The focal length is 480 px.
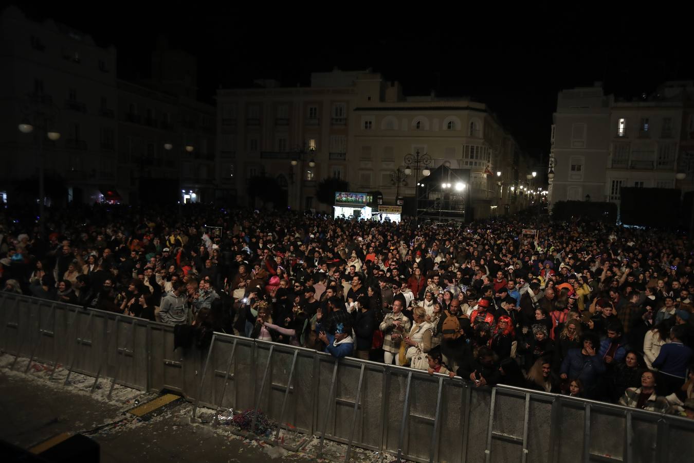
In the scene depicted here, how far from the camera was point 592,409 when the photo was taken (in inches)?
178

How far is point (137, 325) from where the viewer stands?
6820 mm

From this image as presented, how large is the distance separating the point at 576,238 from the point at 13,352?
1927 cm

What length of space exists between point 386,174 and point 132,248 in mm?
33912

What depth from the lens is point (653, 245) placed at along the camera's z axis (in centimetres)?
1834

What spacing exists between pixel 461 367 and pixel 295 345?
2416 millimetres

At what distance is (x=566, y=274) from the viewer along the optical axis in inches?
416

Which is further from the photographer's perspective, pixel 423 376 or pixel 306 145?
pixel 306 145

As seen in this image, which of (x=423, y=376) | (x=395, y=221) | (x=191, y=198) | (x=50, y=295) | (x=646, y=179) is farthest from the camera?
(x=191, y=198)

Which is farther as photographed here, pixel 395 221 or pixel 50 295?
pixel 395 221

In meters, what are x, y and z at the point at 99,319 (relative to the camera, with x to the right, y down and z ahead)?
(-3.67, 1.31, 7.10)

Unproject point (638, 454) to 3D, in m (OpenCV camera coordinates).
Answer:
(2.64, 2.02, 4.33)

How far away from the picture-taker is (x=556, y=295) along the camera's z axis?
8.41 metres

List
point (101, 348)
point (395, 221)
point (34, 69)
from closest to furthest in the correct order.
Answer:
1. point (101, 348)
2. point (395, 221)
3. point (34, 69)

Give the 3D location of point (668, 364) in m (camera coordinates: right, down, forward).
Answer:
(3.79, 1.58, 5.65)

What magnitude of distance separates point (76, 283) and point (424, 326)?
6043mm

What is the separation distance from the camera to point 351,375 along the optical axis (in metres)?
5.57

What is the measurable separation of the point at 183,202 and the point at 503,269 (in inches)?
1496

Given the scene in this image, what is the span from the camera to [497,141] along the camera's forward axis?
5175 centimetres

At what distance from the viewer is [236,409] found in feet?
20.4

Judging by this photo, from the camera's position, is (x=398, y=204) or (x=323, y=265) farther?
(x=398, y=204)

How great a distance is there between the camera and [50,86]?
113ft

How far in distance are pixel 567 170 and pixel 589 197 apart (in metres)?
3.54
